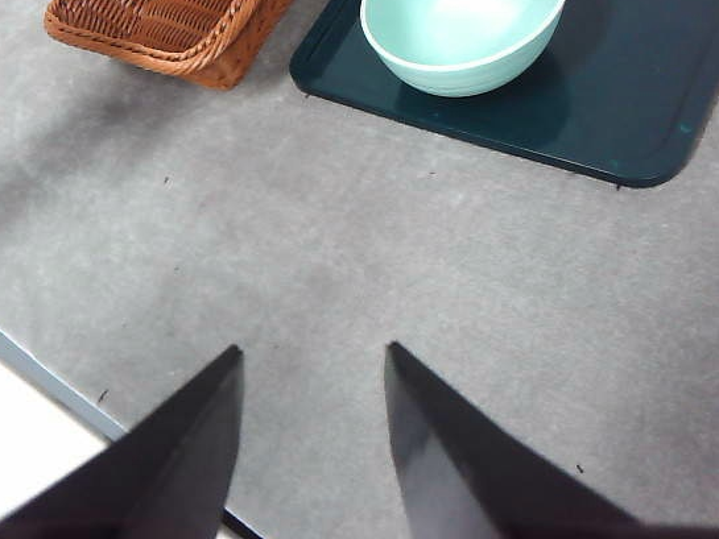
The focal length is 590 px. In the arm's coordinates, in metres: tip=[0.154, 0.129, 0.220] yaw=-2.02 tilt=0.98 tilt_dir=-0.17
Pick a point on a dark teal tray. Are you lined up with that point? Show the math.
Dark teal tray: pixel (612, 107)
Going straight down, the gripper lands at: (470, 494)
Offset right in the image ≈ 0.108 m
Offset up in the image ≈ 0.201 m
Image right, in the arm's axes = (cos(yaw), sin(yaw)) = (cos(-2.02), sin(-2.02)) = (-0.434, -0.901)
Image up, in the arm's axes = (-sin(yaw), cos(yaw)) = (0.901, -0.434)
Move = offset right × image right + offset up × image up = 0.108 × (-0.434, -0.901) + 0.201 × (0.901, -0.434) = (0.134, -0.185) m
New position = tip + move = (0.154, 0.129) + (0.134, -0.185) = (0.288, -0.056) m
Distance to move = √(0.134² + (-0.185)²) = 0.228 m
Lined up (within 0.02 m)? 0.228 ≥ 0.02, so no
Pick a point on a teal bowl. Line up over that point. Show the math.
Teal bowl: pixel (461, 11)
Going straight down, the gripper lands at: (470, 494)
Offset right in the image ≈ 0.035 m
Offset up in the image ≈ 0.296 m
Image right, in the arm's axes = (cos(yaw), sin(yaw)) = (cos(-2.02), sin(-2.02)) = (-0.434, -0.901)
Image up, in the arm's axes = (-sin(yaw), cos(yaw)) = (0.901, -0.434)
Move = offset right × image right + offset up × image up = 0.035 × (-0.434, -0.901) + 0.296 × (0.901, -0.434) = (0.252, -0.160) m
New position = tip + move = (0.154, 0.129) + (0.252, -0.160) = (0.406, -0.031) m
Distance to move = √(0.252² + (-0.160)²) = 0.299 m
Lined up already (within 0.02 m)? 0.299 ≥ 0.02, so no
